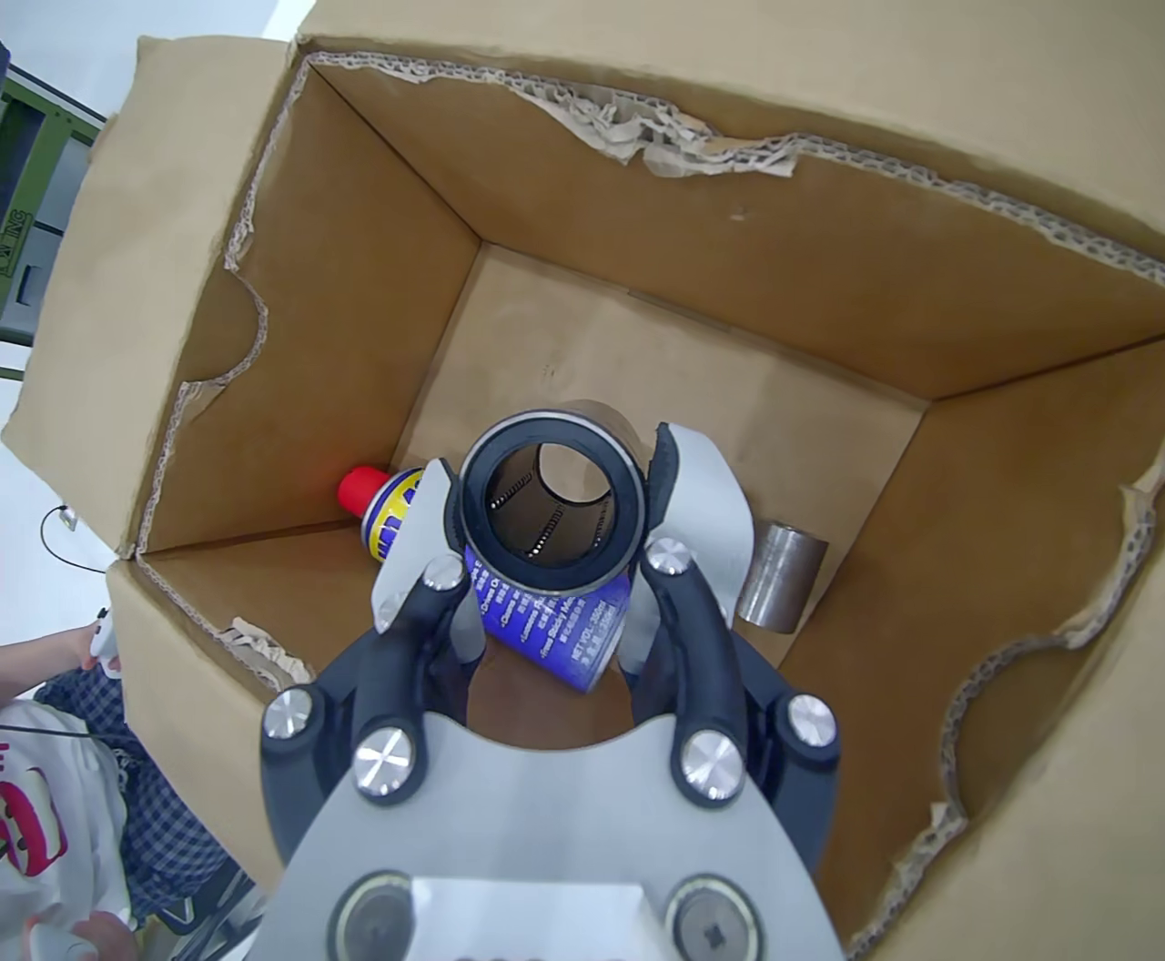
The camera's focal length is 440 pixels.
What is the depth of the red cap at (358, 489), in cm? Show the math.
Actual size: about 3.2 cm
Opposite edges: (344, 510), (373, 467)
Size in the image = sqrt((373 - 344)^2 + (510 - 467)^2) = 52 px
Depth = focal length * actual size / size in the image = 440 * 3.2 / 52 = 27.1 cm
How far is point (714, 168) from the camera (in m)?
0.12
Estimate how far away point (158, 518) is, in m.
0.18
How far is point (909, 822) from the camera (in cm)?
10.7
